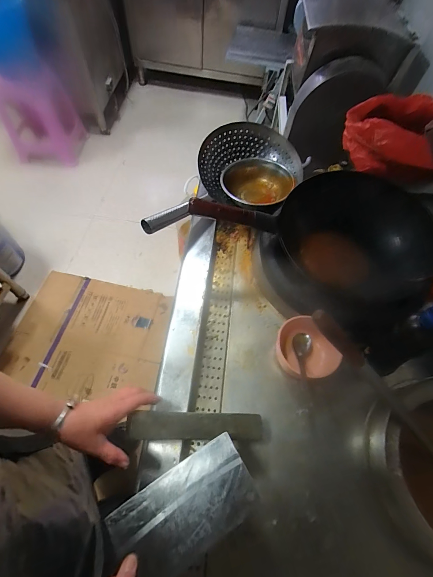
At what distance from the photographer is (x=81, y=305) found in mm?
1377

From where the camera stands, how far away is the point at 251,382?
0.573 metres

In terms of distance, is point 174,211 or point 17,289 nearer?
point 174,211

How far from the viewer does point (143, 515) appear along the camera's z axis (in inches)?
14.48

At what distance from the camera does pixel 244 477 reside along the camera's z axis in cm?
39.2

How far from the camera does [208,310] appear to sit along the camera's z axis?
63.8 centimetres

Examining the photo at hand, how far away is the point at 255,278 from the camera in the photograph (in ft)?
2.272

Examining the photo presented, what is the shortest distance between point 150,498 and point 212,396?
20.6cm

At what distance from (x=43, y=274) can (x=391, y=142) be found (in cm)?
157.0

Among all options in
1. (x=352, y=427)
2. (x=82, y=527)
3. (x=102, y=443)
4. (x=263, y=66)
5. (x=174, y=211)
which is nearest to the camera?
(x=102, y=443)

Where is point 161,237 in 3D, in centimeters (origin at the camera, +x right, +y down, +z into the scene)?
(-31.9, -29.3, 160.3)

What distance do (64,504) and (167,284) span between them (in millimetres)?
1201

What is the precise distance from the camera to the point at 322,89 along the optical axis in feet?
3.767

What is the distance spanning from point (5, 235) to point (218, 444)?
1355 millimetres

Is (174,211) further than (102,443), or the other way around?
(174,211)

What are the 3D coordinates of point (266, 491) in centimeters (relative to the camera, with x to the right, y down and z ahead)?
(8.7, 35.3, 48.0)

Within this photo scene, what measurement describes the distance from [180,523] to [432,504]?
19.58 inches

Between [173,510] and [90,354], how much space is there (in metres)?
1.008

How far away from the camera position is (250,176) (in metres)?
0.819

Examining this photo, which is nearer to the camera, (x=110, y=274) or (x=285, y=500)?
(x=285, y=500)

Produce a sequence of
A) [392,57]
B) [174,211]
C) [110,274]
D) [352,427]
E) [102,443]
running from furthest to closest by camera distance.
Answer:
1. [110,274]
2. [392,57]
3. [174,211]
4. [352,427]
5. [102,443]

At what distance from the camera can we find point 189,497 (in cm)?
37.8

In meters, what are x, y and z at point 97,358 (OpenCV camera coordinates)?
(-0.527, 0.310, 1.224)
